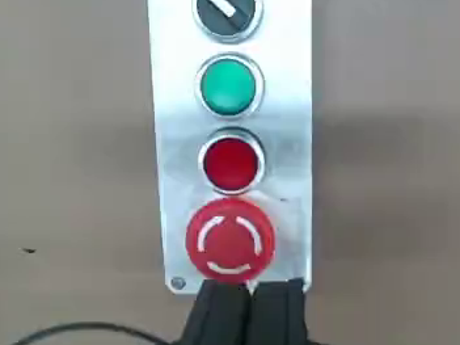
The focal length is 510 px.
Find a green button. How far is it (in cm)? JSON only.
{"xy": [230, 84], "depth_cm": 21.6}
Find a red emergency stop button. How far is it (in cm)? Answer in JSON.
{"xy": [230, 231], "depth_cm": 21.7}
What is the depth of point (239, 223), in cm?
21.7
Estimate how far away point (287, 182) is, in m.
0.231
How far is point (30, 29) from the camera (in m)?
0.287
